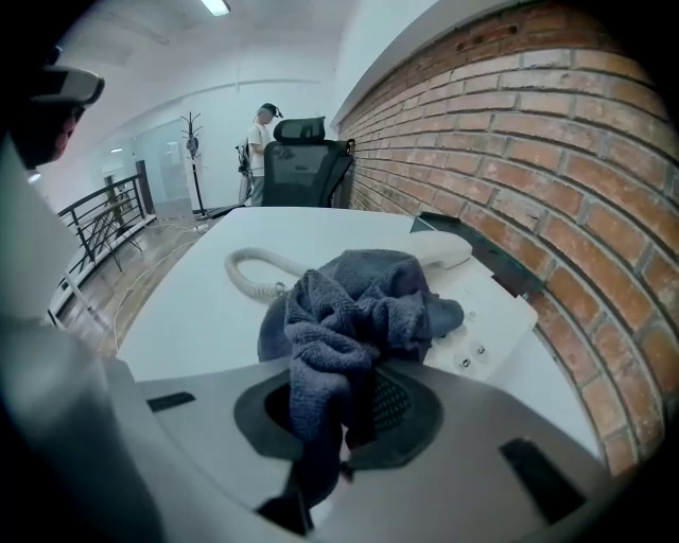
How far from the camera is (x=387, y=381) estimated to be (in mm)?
71

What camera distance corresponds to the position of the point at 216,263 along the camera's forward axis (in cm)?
21.1

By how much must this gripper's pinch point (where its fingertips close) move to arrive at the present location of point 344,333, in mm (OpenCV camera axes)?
(8, -19, -23)

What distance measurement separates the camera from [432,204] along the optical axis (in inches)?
17.47

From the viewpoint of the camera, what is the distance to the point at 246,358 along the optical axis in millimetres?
118

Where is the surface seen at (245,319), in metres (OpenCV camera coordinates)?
(-0.102, 0.051, 0.149)

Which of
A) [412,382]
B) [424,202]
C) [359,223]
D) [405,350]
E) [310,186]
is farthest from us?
[310,186]

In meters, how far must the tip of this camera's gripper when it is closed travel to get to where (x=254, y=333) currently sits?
0.09

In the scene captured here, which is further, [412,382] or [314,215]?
[314,215]

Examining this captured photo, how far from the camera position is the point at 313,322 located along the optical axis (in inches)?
3.43

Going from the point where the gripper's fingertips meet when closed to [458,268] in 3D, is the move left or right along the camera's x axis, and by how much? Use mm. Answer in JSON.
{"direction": "right", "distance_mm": 141}

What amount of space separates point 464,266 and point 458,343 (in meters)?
0.10

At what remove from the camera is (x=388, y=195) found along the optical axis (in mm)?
713

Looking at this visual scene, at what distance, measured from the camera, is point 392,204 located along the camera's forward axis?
0.69 metres

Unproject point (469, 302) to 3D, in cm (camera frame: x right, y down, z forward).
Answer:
(12.5, 3.1, 13.3)

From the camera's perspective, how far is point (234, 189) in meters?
2.25

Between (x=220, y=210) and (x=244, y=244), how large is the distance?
0.80 m

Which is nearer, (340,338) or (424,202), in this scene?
(340,338)

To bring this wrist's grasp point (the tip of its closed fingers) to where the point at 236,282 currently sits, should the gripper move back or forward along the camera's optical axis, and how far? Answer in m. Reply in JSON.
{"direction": "forward", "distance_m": 0.075}

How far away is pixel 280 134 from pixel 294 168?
0.26 metres

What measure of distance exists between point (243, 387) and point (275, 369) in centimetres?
2.1

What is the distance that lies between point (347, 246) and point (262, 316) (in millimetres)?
200

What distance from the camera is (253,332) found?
5.49 inches

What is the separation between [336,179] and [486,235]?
4.190 feet

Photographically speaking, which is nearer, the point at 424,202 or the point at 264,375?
the point at 264,375

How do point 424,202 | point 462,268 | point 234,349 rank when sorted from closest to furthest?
point 234,349 → point 462,268 → point 424,202

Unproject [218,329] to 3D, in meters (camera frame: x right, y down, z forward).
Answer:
(-0.127, 0.059, 0.133)
